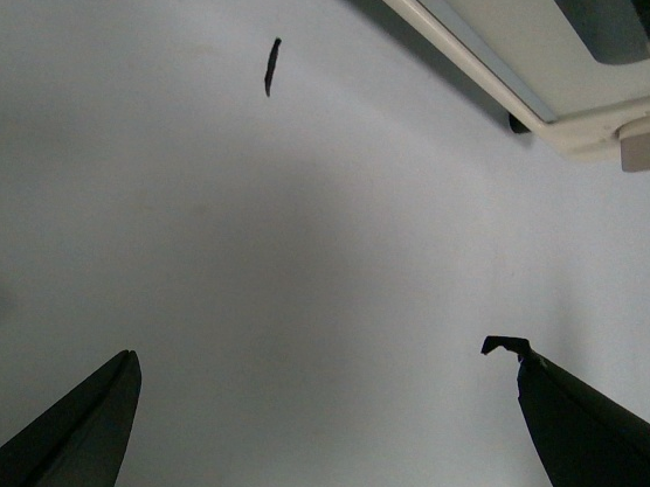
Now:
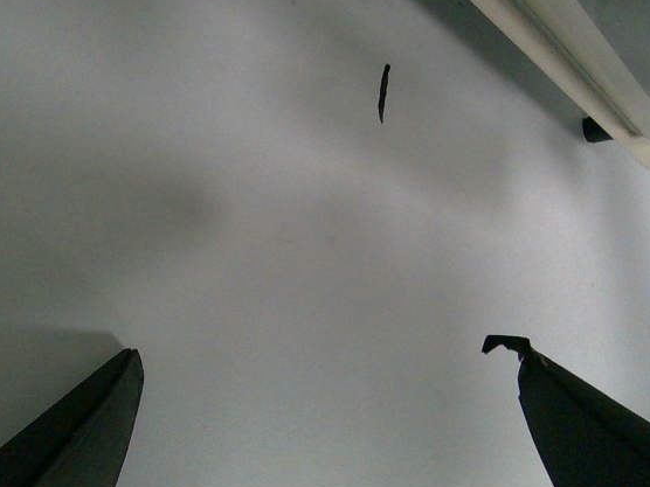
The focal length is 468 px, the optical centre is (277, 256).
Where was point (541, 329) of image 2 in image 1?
[453, 316]
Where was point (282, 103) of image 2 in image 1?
[147, 68]
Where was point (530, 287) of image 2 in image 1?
[440, 273]
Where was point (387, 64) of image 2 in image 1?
[278, 38]
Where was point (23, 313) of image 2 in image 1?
out of view
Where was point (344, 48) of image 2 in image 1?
[226, 18]
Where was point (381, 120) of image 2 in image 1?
[268, 94]
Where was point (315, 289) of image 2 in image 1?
[179, 260]
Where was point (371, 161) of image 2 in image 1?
[254, 135]
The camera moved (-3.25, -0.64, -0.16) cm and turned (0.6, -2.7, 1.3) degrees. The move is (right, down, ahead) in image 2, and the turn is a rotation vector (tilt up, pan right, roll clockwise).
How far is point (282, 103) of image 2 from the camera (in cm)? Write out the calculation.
Same point in image 1: (147, 68)
Lens distortion: small
Corrected for the turn = (147, 68) rotated by (-0.6, 2.7, -1.3) degrees = (167, 79)
Parallax in x = 167 - 282 = -115 px
Pixels from centre = 167 - 277 = -110 px
Depth = (focal length * move right - pixels from centre * move ahead) / parallax = (468 * (-3.25) - (-110) * (-0.16)) / (-115) = (-1521 - 17.6) / (-115) = -1538.6 / (-115) = 13.4 cm
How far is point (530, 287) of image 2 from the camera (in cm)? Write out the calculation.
Same point in image 1: (440, 273)
Lens distortion: small
Corrected for the turn = (440, 273) rotated by (-0.6, 2.7, -1.3) degrees = (466, 274)
Parallax in x = 466 - 530 = -64 px
Pixels from centre = 466 - 277 = 189 px
Depth = (focal length * move right - pixels from centre * move ahead) / parallax = (468 * (-3.25) - 189 * (-0.16)) / (-64) = (-1521 - (-30.24)) / (-64) = -1490.76 / (-64) = 23.3 cm
